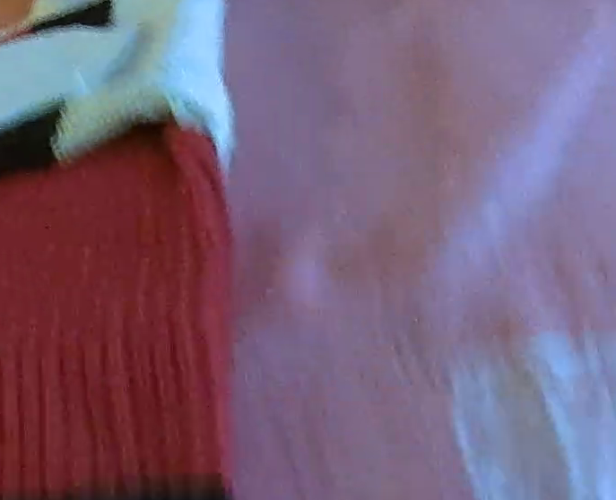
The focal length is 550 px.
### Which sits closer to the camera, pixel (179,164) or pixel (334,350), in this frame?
Pixel (334,350)

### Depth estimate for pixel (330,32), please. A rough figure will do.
31 centimeters

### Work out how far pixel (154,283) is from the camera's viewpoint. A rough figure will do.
18 centimeters

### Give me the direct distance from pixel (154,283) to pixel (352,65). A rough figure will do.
17 centimeters

